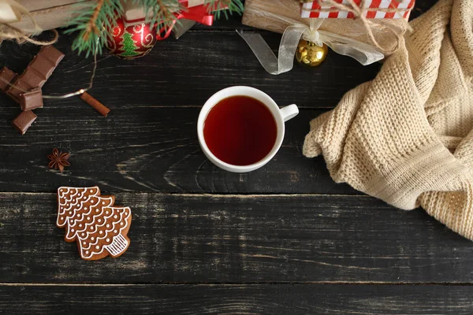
Not the length, the width: how wide is the gingerbread cookie at 93,222? Tell me briefly.

Something like 67 mm.

Not the length, the width: how wide is the gold ornament ball? Tell me briefly.

Something like 35 mm.

Not the length, the width: how wide is the white ceramic mug? Tell me briefly.

Something like 92 mm.

I'm curious how long the gingerbread cookie at 93,222 is. Tell me briefly.

Roughly 102 mm.

What would a ruler say the white ribbon bow is, lengthwise? Answer in a sentence.

It comes to about 158 mm.

If I'm looking through this camera, how far away is the gingerbread cookie at 93,222? Tell me briefly.

Estimated at 788 mm.

